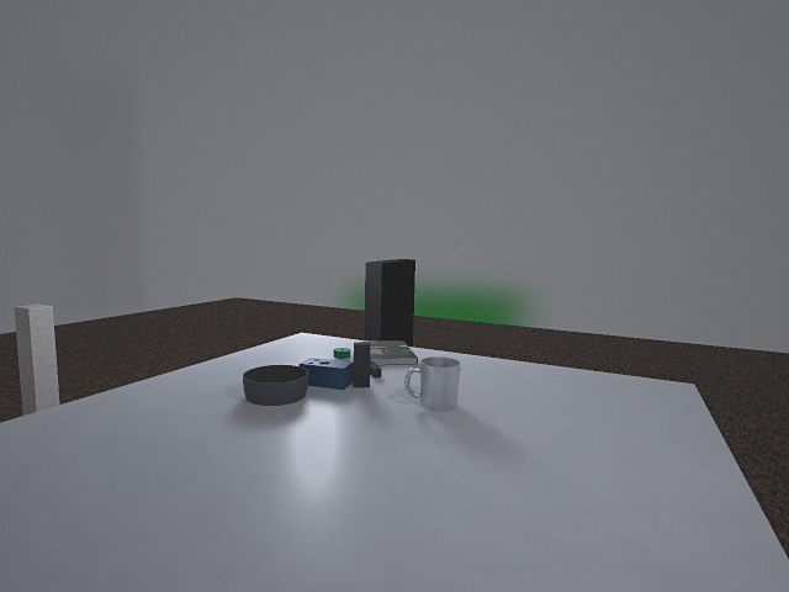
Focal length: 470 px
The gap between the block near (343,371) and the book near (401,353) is 0.136 meters.
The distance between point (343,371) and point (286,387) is 0.136 meters.
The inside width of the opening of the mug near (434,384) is 0.073 meters.
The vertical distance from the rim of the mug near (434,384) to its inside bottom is 0.082 meters.
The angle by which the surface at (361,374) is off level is 90°.
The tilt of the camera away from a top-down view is 82°.
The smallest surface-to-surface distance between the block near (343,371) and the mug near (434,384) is 0.149 meters.
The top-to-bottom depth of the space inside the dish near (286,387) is 0.040 meters.
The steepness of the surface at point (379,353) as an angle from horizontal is 2°.
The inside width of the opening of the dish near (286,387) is 0.121 meters.
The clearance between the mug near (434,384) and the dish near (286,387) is 0.195 meters.
